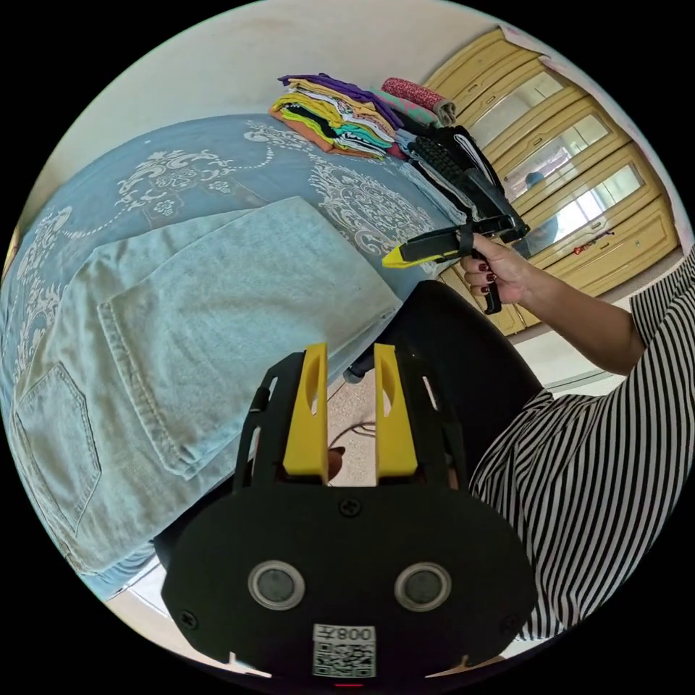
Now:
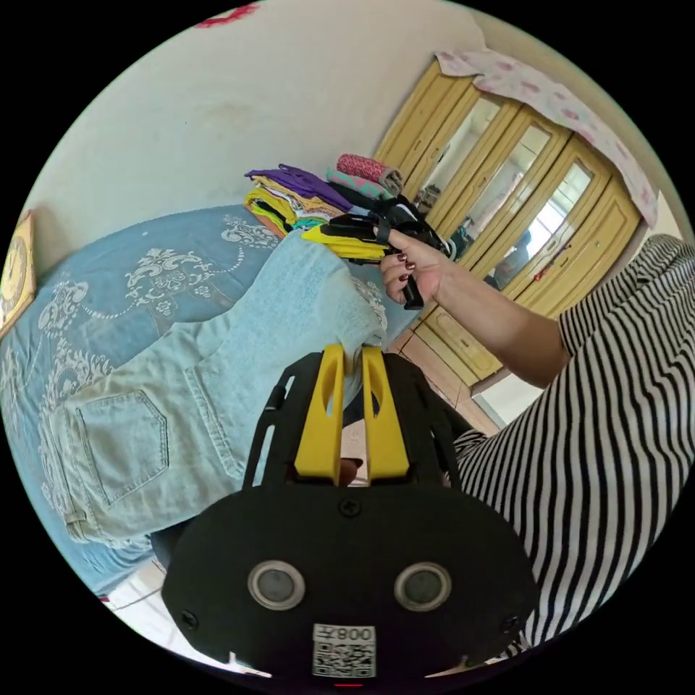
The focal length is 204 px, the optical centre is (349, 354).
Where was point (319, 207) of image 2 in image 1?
[372, 114]
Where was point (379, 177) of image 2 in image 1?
[434, 105]
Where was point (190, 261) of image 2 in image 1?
[203, 159]
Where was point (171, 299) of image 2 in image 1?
[176, 197]
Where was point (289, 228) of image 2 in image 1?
[331, 132]
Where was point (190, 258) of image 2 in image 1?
[204, 155]
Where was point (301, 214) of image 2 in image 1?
[349, 118]
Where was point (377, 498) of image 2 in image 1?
on the gripper
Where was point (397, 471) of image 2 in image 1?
on the gripper
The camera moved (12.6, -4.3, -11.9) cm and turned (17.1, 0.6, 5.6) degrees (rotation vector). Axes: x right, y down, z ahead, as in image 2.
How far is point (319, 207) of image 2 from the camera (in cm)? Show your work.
In image 1: (372, 114)
Lens distortion: too large to triangulate
Depth by eye ≈ 73.0 cm
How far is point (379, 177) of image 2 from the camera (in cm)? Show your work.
In image 1: (434, 105)
Lens distortion: too large to triangulate
Depth by eye ≈ 93.4 cm
